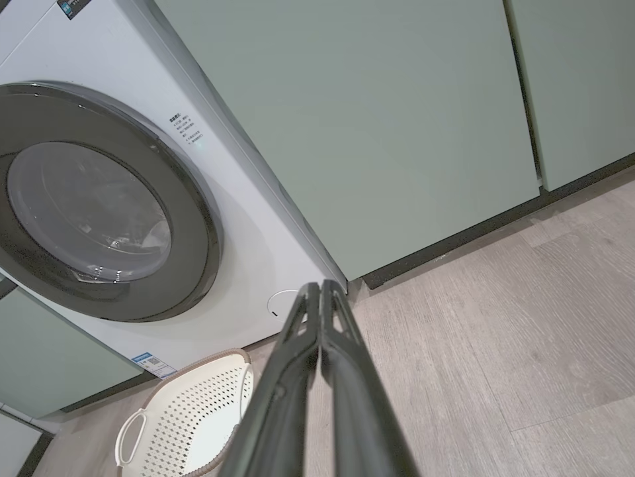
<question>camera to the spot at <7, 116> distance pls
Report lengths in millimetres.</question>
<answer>About 476 millimetres from the camera.</answer>
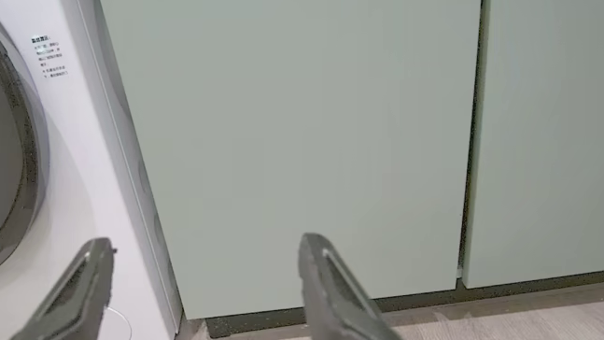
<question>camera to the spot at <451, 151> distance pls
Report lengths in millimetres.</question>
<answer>About 632 millimetres from the camera.</answer>
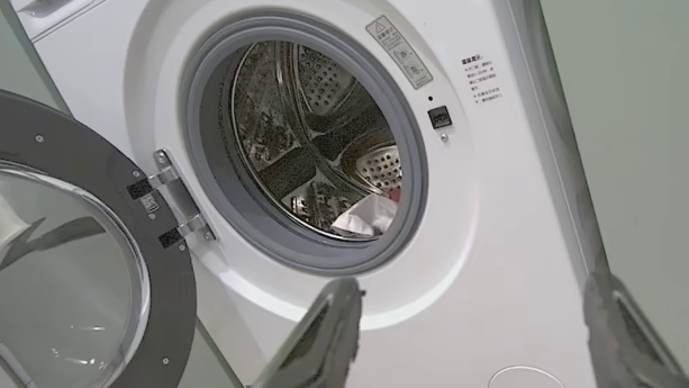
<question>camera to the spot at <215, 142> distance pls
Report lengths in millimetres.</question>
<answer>About 788 millimetres from the camera.</answer>
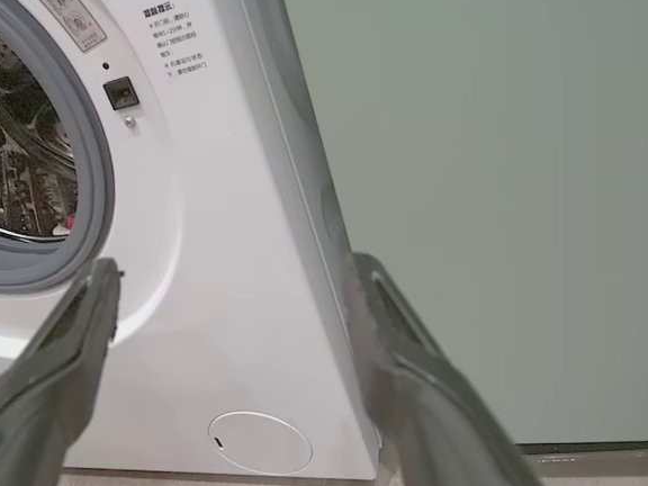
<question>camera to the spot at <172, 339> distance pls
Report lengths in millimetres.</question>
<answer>About 518 millimetres from the camera.</answer>
